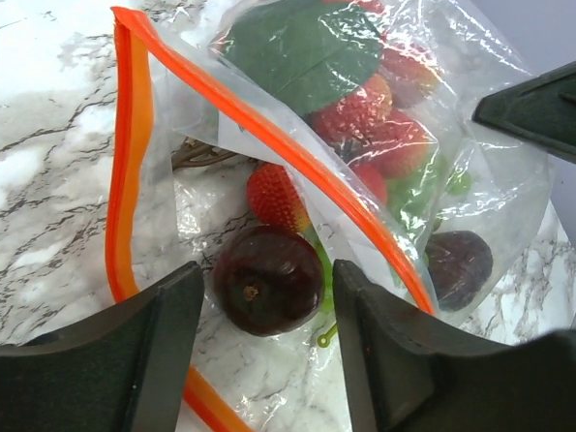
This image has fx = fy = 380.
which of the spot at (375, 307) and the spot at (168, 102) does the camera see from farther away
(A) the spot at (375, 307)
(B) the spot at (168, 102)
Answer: B
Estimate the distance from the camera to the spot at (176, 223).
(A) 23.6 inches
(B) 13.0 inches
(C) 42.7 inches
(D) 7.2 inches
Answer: D
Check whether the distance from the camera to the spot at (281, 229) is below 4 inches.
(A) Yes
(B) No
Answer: B
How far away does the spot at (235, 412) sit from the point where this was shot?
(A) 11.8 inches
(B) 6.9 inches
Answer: B
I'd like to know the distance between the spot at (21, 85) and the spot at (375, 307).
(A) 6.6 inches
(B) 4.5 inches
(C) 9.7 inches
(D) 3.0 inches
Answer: A
